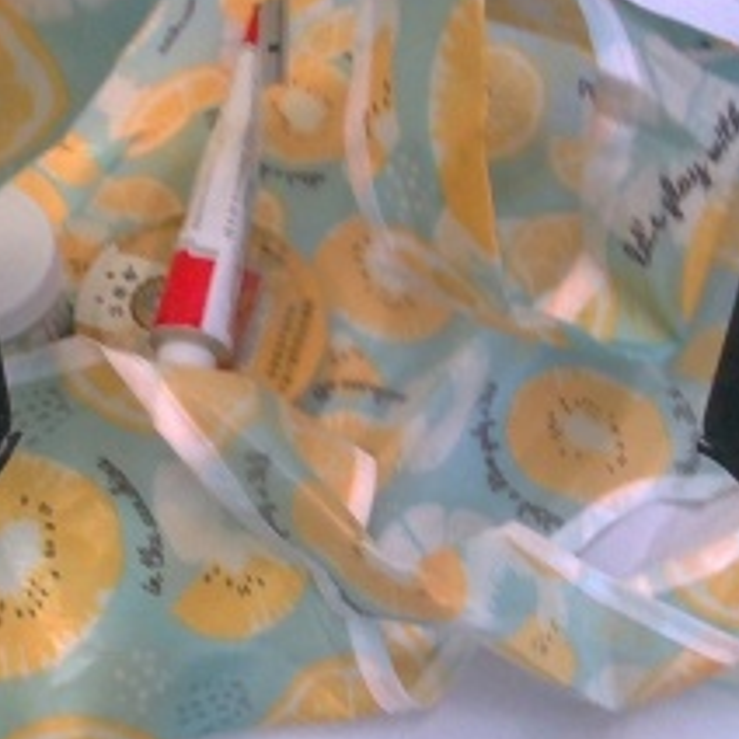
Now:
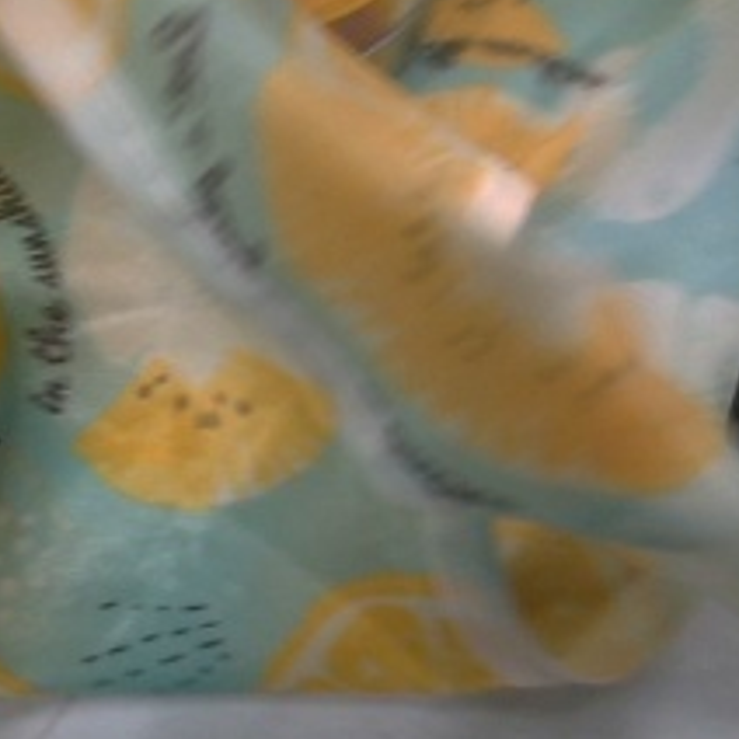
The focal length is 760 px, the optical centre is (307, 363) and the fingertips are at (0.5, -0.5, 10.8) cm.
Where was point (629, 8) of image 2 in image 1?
[413, 357]
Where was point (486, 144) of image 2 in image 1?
[351, 441]
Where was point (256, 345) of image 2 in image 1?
[265, 551]
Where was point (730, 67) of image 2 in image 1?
[465, 387]
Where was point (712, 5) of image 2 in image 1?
[457, 357]
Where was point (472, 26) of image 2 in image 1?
[336, 372]
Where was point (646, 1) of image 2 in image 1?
[421, 353]
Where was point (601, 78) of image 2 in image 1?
[404, 397]
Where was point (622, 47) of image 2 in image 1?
[412, 379]
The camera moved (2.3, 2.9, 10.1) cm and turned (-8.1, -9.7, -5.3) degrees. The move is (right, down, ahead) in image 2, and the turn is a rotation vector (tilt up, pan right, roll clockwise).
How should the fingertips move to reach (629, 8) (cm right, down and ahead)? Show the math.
In image 1: (413, 357)
Lens distortion: small
With the camera's turn undone = (413, 357) rotated by (8.1, 9.7, 5.3) degrees = (556, 263)
Shift in y = 263 - 8 = 255 px
Pixels from centre = 263 - 363 = -100 px
Depth = (focal length * move down - pixels from centre * move ahead) / shift = (760 * 2.9 - (-100) * 10.1) / 255 = (2204 - (-1010)) / 255 = 3214 / 255 = 12.6 cm
Right of the camera = (x - centre x) * depth / focal length = (629 - 307) * 12.6 / 760 = 5.3 cm
Down from the camera = (y - centre y) * depth / focal length = (8 - 363) * 12.6 / 760 = -5.9 cm
Offset = (right, down, depth) - fingertips = (5.3, -5.9, 12.6) - (0.5, -0.5, 10.8) = (4.8, -5.4, 1.8) cm
Between the fingers? no
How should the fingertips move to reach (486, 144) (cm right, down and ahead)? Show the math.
In image 1: (351, 441)
Lens distortion: small
With the camera's turn undone = (351, 441) rotated by (8.1, 9.7, 5.3) degrees = (480, 344)
Shift in y = 344 - 144 = 200 px
Pixels from centre = 344 - 363 = -19 px
Depth = (focal length * move down - pixels from centre * move ahead) / shift = (760 * 2.9 - (-19) * 10.1) / 200 = (2204 - (-191.9)) / 200 = 2395.9 / 200 = 12.0 cm
Right of the camera = (x - centre x) * depth / focal length = (486 - 307) * 12.0 / 760 = 2.8 cm
Down from the camera = (y - centre y) * depth / focal length = (144 - 363) * 12.0 / 760 = -3.5 cm
Offset = (right, down, depth) - fingertips = (2.8, -3.5, 12.0) - (0.5, -0.5, 10.8) = (2.3, -3.0, 1.2) cm
Between the fingers? no
